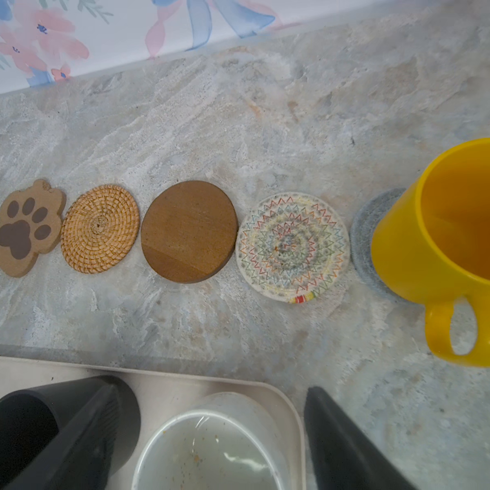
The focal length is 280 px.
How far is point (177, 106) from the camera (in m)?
0.365
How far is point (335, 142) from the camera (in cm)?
29.3
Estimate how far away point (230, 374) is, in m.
0.254
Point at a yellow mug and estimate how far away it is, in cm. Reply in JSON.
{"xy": [484, 221], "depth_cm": 20.4}
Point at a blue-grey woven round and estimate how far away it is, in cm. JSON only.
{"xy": [364, 237], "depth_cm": 25.3}
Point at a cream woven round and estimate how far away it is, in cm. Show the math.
Position in the image: (291, 246)
Edges: (256, 291), (329, 205)
Size in the image = sqrt((329 - 256)^2 + (291 - 205)^2) = 113 px
True size: about 10.5 cm
Distance = focal length * true size / size in the image = 280 * 10.5 / 113 = 26.0 cm
